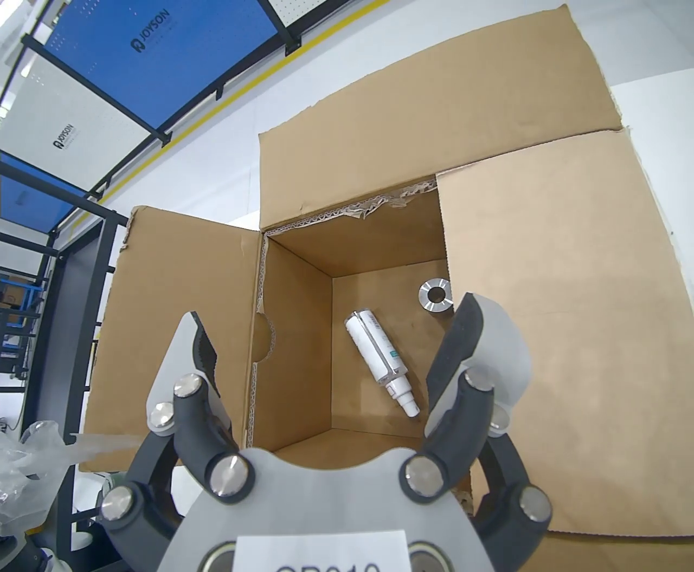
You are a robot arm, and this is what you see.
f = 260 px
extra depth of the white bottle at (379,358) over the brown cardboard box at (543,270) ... 15cm
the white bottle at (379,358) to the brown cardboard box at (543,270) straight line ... 20cm
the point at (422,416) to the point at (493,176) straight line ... 26cm
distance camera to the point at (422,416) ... 31cm
